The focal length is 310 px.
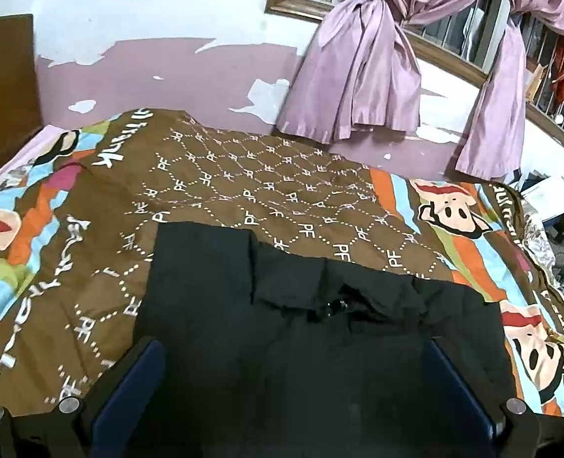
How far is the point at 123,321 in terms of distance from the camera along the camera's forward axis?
31.8cm

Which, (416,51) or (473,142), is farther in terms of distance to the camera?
(473,142)

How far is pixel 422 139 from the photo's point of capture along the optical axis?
1090mm

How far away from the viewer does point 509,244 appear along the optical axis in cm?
79.6

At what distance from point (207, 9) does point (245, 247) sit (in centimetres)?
84.9

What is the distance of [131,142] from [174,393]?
0.631 meters

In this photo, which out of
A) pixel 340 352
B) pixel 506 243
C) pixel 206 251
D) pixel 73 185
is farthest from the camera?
pixel 506 243

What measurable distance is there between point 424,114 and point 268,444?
117.1 cm

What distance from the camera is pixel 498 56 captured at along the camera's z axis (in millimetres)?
856

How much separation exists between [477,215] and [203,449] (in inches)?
43.49

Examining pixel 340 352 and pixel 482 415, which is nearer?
pixel 482 415

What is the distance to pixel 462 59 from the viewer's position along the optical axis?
89.3 cm

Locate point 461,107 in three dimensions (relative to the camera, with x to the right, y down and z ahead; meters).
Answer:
(0.713, -0.505, 1.008)

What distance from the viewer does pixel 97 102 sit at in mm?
910

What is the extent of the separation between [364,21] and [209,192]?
0.737 meters

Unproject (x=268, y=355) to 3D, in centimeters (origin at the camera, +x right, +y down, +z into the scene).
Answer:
(-1.5, 13.5, 30.6)

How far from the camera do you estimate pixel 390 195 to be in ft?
2.843

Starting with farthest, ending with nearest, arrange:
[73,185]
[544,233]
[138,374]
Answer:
[544,233] > [73,185] > [138,374]

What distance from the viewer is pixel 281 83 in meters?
0.958

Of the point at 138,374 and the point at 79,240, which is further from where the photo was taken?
the point at 79,240

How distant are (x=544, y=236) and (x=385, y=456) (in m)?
1.223

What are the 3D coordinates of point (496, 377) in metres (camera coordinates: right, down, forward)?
(0.296, 0.199, 0.306)

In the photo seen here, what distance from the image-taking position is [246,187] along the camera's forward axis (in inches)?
28.40
